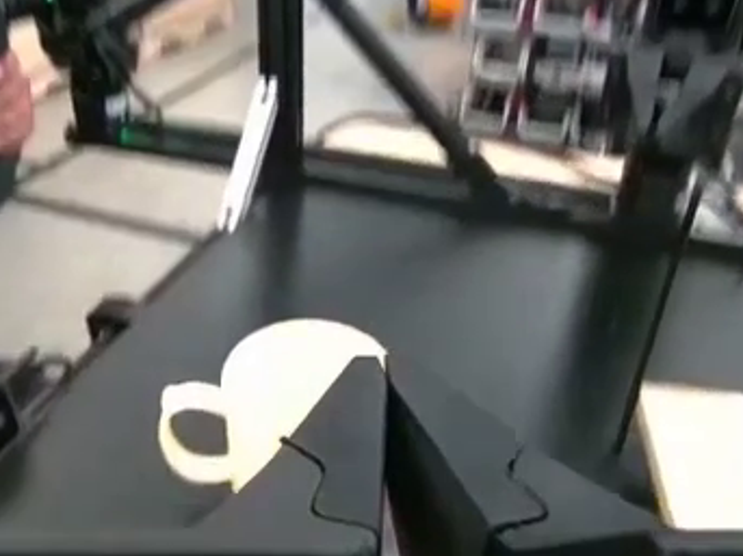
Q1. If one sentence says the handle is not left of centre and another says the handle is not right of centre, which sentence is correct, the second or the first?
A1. The second.

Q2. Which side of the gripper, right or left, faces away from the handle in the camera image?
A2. Right.

